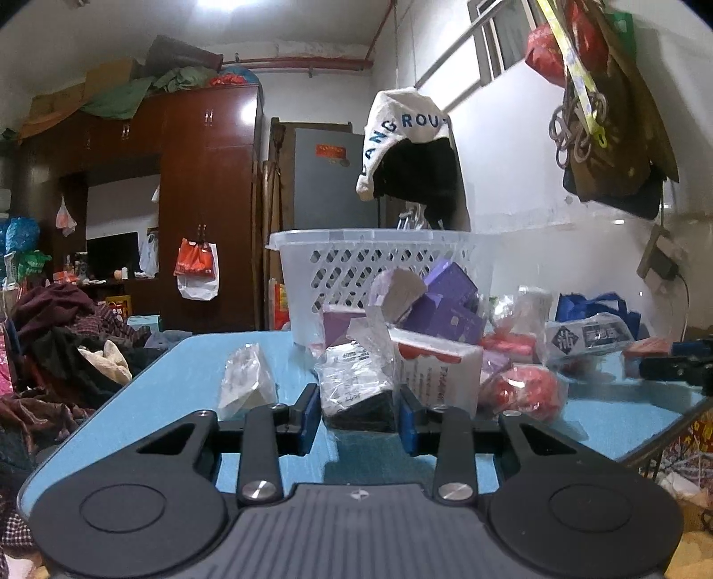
**Point to a white lattice basket.**
(339, 263)

**Depth reading at the point at (400, 85) (mm)?**
From where the picture was taken, the point at (400, 85) is about 2043 mm away.

**What is the distance between the point at (153, 175) and the point at (364, 92), measured point to point (mm)?**
The straight-line distance between the point at (153, 175) and the point at (364, 92) is 2201 mm.

